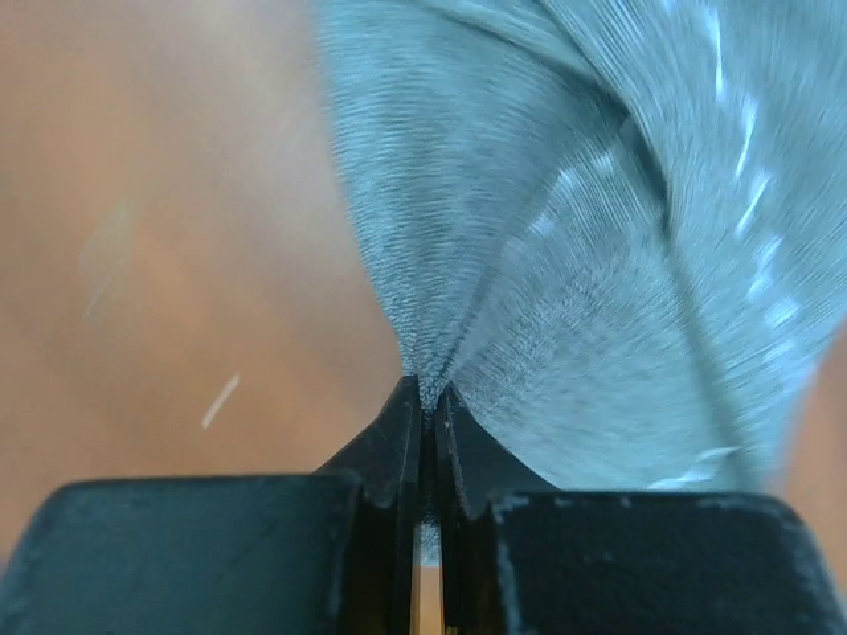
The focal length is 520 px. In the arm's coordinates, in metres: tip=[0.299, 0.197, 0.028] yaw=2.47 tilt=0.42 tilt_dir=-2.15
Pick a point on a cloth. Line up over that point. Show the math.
Cloth: pixel (596, 188)
Where the gripper would land: (432, 356)
Gap right in the image ≈ 0.043 m
Gap up in the image ≈ 0.055 m
Image right, in the arm's axes = (cos(yaw), sin(yaw)) = (cos(2.47), sin(2.47)) = (-0.783, 0.622)
Image up, in the arm's axes = (-sin(yaw), cos(yaw)) = (-0.622, -0.783)
Move = gap right * image right + gap up * image up = 0.043 * (-0.783, 0.622) + 0.055 * (-0.622, -0.783) = (-0.068, -0.016) m
Target = tip + move = (0.299, 0.197) + (-0.068, -0.016) = (0.231, 0.181) m
Length of the move = sqrt((-0.068)^2 + (-0.016)^2) = 0.070 m
Lined up already (within 0.02 m)? 0.070 >= 0.02, so no
